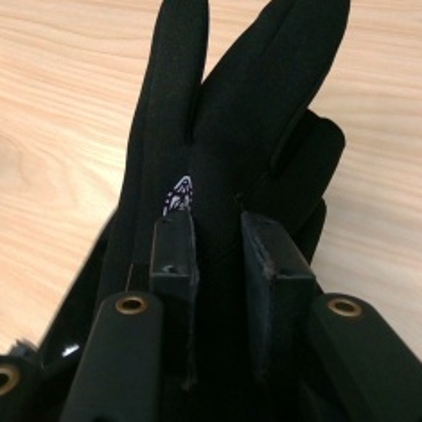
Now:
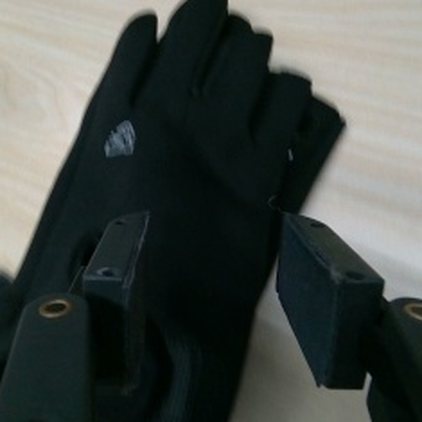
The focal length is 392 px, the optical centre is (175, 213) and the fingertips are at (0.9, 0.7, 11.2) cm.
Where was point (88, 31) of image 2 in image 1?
[93, 112]
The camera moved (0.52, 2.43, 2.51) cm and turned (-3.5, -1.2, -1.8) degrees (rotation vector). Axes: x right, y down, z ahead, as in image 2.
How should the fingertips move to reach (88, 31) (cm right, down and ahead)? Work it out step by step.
Match in image 1: (93, 112)
Lens distortion: small
With the camera's turn undone = (93, 112) rotated by (3.5, 1.2, 1.8) degrees = (104, 84)
Shift in y = 84 − 31 = 53 px
Pixels from centre = 84 − 213 = -129 px
Depth = (focal length × move down − pixels from centre × move ahead) / shift = (392 × 2.43 − (-129) × 2.51) / 53 = (952.56 − (-323.79)) / 53 = 1276.35 / 53 = 24.1 cm
Right of the camera = (x − centre x) × depth / focal length = (88 − 175) × 24.1 / 392 = -5.3 cm
Down from the camera = (y − centre y) × depth / focal length = (31 − 213) × 24.1 / 392 = -11.2 cm
Offset = (right, down, depth) − fingertips = (-5.3, -11.2, 24.1) − (0.9, 0.7, 11.2) = (-6.2, -11.9, 12.9) cm
Between the fingers? no
